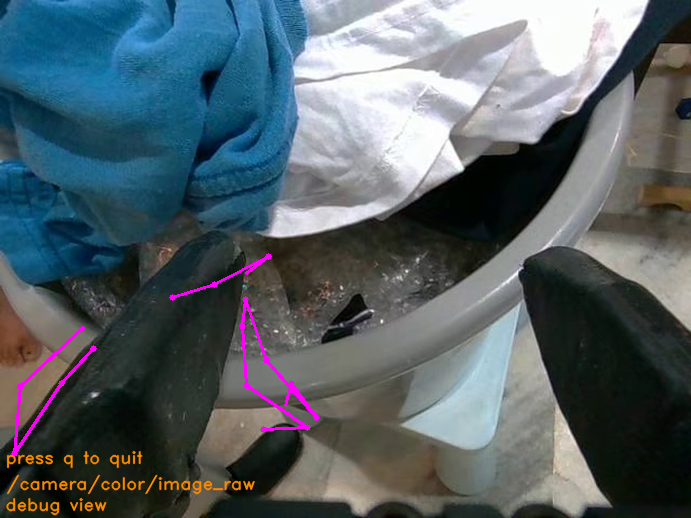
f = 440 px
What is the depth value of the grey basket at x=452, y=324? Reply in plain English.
It's roughly 13.2 cm from the lens.
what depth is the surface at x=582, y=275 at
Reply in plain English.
Roughly 8.1 cm.
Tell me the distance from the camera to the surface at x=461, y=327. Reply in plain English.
The surface at x=461, y=327 sits about 13.2 cm away.
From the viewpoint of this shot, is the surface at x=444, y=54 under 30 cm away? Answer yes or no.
yes
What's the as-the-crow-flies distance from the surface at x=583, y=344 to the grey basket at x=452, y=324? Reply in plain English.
The distance is about 5.5 cm.
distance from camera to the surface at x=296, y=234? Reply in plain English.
About 16.0 cm from the camera.
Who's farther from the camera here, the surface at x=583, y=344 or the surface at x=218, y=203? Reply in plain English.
It's the surface at x=218, y=203.
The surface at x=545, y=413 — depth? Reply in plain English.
About 62.1 cm.
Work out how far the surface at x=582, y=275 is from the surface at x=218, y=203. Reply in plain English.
About 9.8 cm apart.
